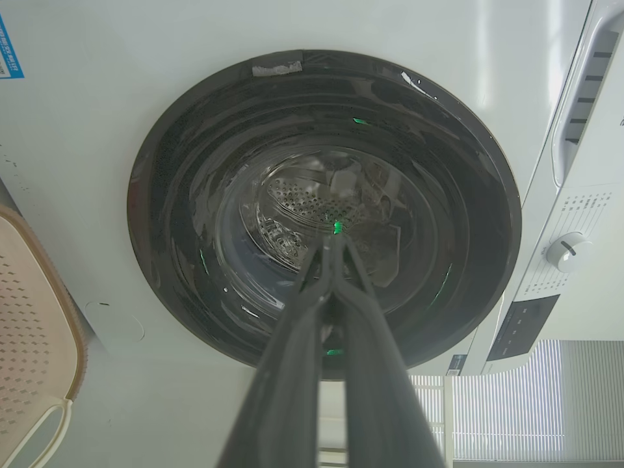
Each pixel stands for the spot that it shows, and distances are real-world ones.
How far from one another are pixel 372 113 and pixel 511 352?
1.783 feet

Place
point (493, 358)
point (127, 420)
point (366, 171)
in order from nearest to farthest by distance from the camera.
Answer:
point (366, 171) < point (493, 358) < point (127, 420)

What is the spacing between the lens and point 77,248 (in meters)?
0.52

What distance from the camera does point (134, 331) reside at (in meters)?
0.61

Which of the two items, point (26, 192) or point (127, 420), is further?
point (127, 420)

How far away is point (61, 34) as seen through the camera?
13.84 inches

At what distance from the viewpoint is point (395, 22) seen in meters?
0.29

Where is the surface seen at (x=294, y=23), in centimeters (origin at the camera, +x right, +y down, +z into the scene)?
(-1.8, -20.9, 31.0)

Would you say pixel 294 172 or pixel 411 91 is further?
pixel 294 172

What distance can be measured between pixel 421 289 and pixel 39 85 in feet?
1.80

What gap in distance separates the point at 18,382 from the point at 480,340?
2.349ft

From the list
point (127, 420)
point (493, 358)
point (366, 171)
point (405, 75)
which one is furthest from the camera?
point (127, 420)

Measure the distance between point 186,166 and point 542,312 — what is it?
0.61 m

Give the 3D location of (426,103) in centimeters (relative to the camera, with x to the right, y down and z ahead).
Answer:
(11.5, -13.1, 30.6)

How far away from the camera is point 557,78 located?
0.998 ft

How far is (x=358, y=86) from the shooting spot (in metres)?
0.31

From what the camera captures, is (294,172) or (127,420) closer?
(294,172)

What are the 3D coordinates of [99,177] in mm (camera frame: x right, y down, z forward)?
(-284, -76, 443)

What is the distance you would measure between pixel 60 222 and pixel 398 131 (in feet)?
1.66

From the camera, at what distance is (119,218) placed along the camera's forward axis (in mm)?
475

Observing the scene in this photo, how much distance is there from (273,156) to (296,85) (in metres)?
0.09

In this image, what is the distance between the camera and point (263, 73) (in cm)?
31.0

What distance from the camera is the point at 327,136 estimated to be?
34.8 centimetres
